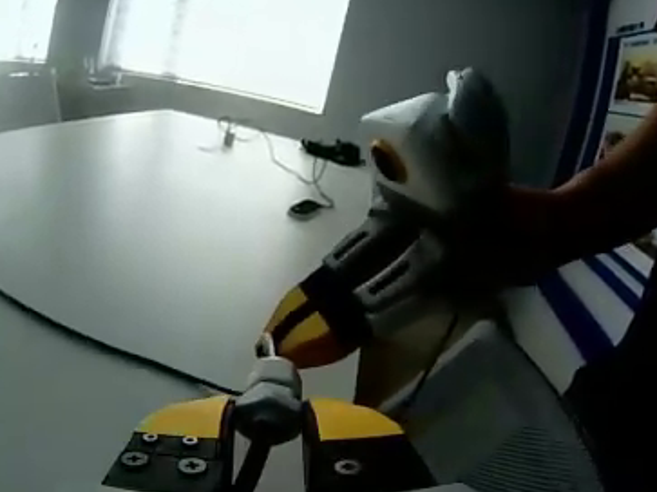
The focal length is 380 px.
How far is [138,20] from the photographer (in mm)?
2289

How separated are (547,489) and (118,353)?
1.364ft

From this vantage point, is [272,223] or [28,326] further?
[272,223]

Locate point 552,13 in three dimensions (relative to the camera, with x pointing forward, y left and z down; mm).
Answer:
(1705, -1423, -1340)

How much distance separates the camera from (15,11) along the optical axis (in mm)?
2303

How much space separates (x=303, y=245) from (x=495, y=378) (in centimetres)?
51.8

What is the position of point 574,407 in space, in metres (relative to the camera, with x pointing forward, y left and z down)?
(0.218, -0.183, 0.116)

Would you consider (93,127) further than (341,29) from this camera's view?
No

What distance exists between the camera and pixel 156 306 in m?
0.45

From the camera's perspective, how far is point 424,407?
0.34 metres

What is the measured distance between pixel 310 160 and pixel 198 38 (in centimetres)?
154.5

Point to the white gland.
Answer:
(270, 400)

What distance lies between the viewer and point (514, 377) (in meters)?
0.28

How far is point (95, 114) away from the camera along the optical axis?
2.20m

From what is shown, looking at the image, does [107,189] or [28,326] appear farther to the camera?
[107,189]

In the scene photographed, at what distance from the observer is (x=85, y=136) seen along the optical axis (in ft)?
3.45

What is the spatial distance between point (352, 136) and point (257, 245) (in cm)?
168.8

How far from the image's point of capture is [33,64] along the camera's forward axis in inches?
96.09
